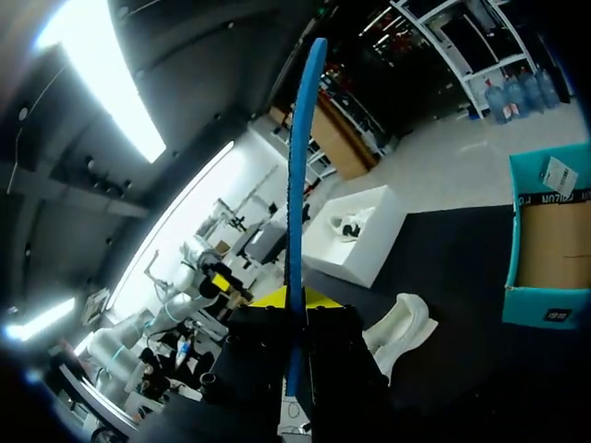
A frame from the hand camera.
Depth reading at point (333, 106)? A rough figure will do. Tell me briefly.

The scene depth at point (333, 106) is 300 cm.

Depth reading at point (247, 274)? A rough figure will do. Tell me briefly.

The scene depth at point (247, 274) is 379 cm.

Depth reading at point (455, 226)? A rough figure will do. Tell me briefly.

The scene depth at point (455, 226) is 41 cm.

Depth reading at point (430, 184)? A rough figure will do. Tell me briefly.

The scene depth at point (430, 184) is 174 cm.

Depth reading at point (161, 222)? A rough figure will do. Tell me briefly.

The scene depth at point (161, 222) is 398 cm.

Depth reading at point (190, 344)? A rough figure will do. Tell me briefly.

The scene depth at point (190, 344) is 144 cm.

